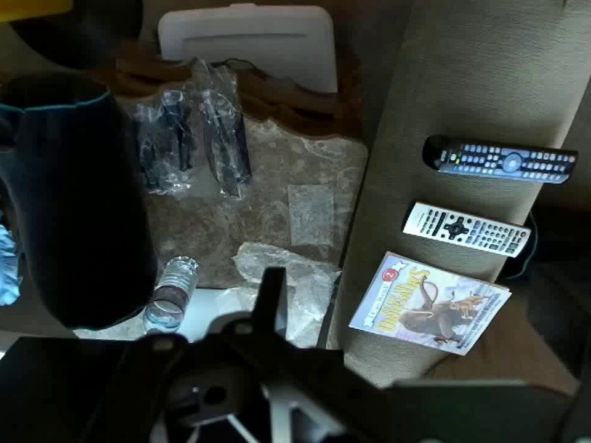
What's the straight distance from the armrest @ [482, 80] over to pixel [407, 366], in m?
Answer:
0.498 m
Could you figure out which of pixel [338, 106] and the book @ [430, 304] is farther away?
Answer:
Pixel [338, 106]
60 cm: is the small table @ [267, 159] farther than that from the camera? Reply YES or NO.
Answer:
YES
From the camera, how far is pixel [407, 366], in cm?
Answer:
79.4 cm
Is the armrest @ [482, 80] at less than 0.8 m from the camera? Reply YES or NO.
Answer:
YES
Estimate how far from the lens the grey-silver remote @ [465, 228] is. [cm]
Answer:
63.9 cm
